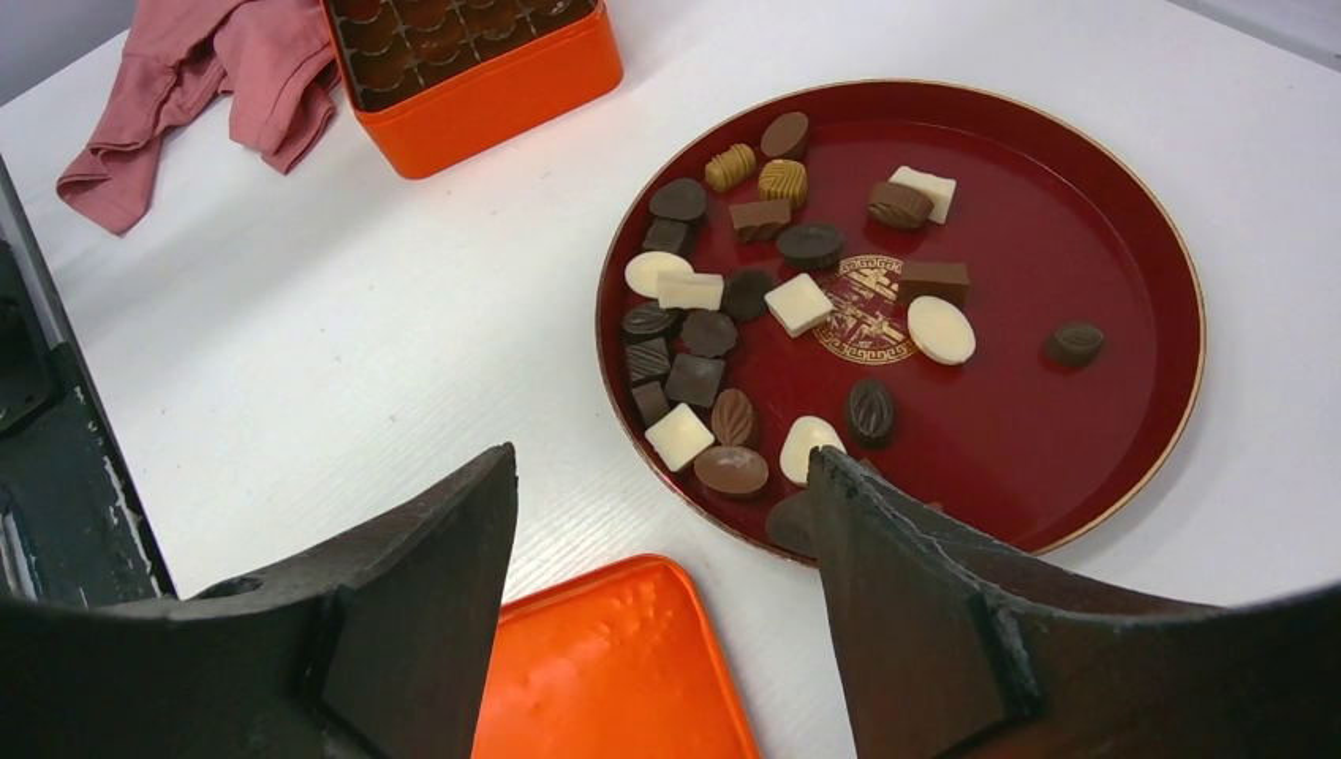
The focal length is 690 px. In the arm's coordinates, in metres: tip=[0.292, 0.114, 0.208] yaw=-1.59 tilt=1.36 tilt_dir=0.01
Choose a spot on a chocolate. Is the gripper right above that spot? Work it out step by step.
Chocolate: pixel (799, 304)
Going straight down, the gripper lands at: (732, 604)
Error right in the image ≈ 0.044 m
Error up in the image ≈ 0.149 m
Image right, in the arm's axes = (cos(yaw), sin(yaw)) = (cos(-1.59), sin(-1.59)) = (-0.019, -1.000)
Image up, in the arm's axes = (-sin(yaw), cos(yaw)) = (1.000, -0.019)
Move = error right · image right + error up · image up = 0.044 · (-0.019, -1.000) + 0.149 · (1.000, -0.019) = (0.148, -0.047) m
New position = tip + move = (0.292, 0.114) + (0.148, -0.047) = (0.440, 0.067) m
Distance to move = √(0.148² + (-0.047)²) = 0.155 m
Lined up (within 0.02 m)? 0.155 ≥ 0.02, so no
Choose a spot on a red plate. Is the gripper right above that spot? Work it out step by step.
Red plate: pixel (1107, 237)
Going straight down, the gripper lands at: (732, 604)
Error right in the image ≈ 0.214 m
Error up in the image ≈ 0.184 m
Image right, in the arm's axes = (cos(yaw), sin(yaw)) = (cos(-1.59), sin(-1.59)) = (-0.019, -1.000)
Image up, in the arm's axes = (-sin(yaw), cos(yaw)) = (1.000, -0.019)
Move = error right · image right + error up · image up = 0.214 · (-0.019, -1.000) + 0.184 · (1.000, -0.019) = (0.180, -0.217) m
New position = tip + move = (0.292, 0.114) + (0.180, -0.217) = (0.472, -0.103) m
Distance to move = √(0.180² + (-0.217)²) = 0.282 m
Lined up (within 0.02 m)? 0.282 ≥ 0.02, so no
